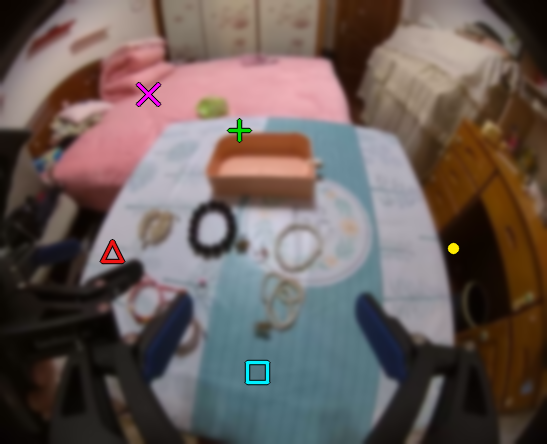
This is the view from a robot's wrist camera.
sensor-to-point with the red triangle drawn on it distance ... 29.7 cm
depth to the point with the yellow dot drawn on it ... 81.0 cm
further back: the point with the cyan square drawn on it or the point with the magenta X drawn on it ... the point with the magenta X drawn on it
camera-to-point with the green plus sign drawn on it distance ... 46.5 cm
